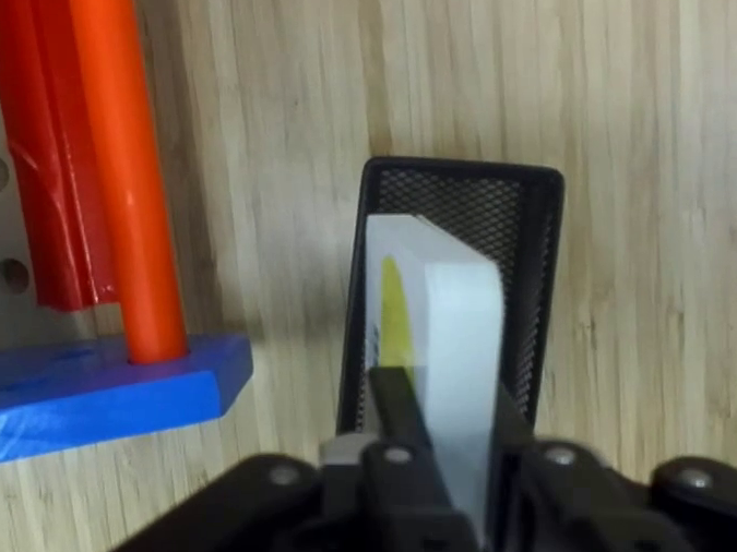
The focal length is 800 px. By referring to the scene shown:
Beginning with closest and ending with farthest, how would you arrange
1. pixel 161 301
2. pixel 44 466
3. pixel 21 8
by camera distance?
1. pixel 161 301
2. pixel 21 8
3. pixel 44 466

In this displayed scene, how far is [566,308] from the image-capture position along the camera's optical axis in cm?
31.1

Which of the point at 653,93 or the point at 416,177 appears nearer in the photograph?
the point at 416,177

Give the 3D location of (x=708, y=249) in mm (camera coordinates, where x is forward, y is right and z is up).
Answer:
(306, 123, 9)

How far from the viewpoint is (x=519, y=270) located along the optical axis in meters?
0.252

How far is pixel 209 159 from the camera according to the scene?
31.0cm

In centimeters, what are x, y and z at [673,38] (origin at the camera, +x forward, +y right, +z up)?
(29.7, 10.5, 8.2)

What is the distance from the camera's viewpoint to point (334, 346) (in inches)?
12.50

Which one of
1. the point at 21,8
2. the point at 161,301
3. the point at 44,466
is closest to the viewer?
the point at 161,301

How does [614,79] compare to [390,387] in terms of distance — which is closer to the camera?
[390,387]

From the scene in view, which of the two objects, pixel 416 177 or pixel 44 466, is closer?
pixel 416 177

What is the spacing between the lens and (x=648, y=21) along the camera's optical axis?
0.296 meters

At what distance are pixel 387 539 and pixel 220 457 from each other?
0.242 meters

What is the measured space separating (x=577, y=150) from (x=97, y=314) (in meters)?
0.195

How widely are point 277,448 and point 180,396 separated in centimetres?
10.4

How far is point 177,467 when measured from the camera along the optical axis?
0.328m

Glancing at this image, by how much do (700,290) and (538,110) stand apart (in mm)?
89

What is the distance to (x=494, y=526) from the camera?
0.143 metres

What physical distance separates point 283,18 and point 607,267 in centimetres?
15.2

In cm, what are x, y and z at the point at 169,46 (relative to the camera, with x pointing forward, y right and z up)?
(30.5, -7.6, 8.7)

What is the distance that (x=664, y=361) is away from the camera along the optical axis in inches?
12.29

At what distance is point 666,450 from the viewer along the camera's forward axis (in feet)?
1.039

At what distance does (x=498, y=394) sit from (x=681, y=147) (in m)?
0.185
